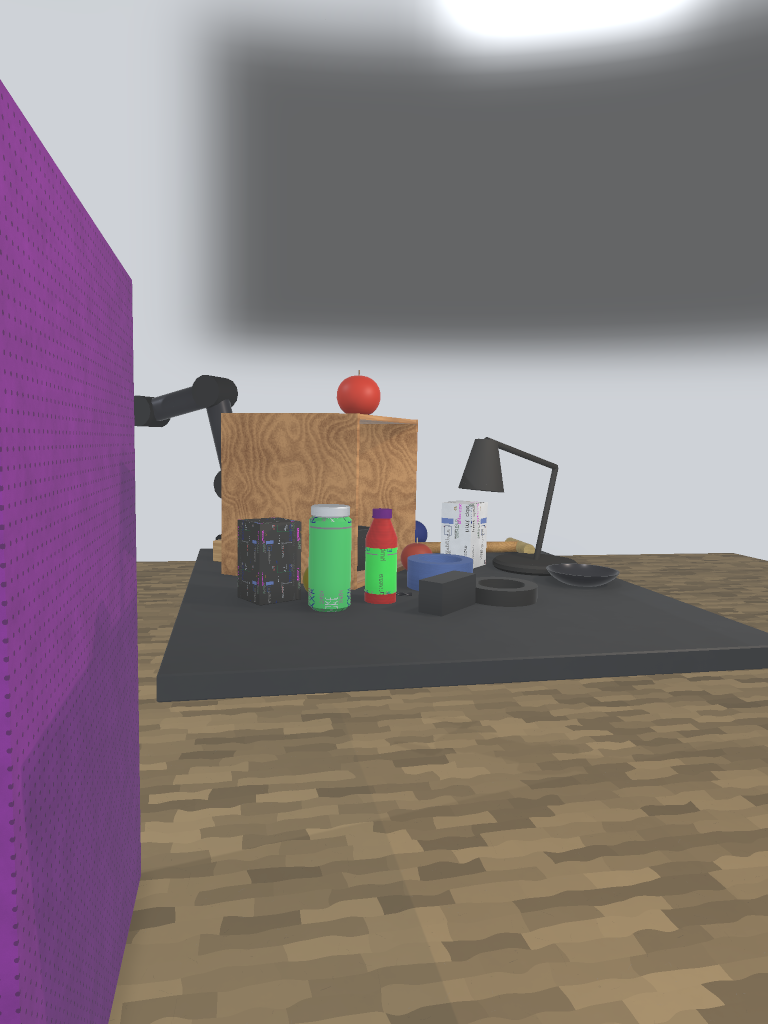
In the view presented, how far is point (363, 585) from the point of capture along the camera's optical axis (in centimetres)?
116.9

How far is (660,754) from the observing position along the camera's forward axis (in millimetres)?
2276

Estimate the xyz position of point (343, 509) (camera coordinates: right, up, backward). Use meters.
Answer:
(-0.057, 0.004, -0.975)

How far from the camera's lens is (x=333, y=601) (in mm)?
979

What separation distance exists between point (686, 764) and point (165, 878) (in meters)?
1.602

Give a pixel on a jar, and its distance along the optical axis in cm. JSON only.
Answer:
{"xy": [329, 557], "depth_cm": 97.2}

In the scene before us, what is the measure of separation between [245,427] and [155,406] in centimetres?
42.3

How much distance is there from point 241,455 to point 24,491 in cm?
51.2

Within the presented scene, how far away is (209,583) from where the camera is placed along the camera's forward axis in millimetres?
1164

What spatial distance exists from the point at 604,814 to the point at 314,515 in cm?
142.6

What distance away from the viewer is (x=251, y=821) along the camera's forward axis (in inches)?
71.85

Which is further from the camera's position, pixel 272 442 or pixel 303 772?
pixel 303 772

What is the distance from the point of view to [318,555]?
975 millimetres

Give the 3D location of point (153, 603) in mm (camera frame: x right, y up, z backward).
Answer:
(-1412, -561, -4212)

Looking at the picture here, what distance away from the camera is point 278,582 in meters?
1.032

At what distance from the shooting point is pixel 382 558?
1034 millimetres

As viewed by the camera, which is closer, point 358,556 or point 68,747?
point 68,747

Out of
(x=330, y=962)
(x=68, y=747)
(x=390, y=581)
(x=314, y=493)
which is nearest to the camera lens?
(x=68, y=747)

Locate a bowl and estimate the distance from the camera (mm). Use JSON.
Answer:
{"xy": [582, 571], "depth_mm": 1277}
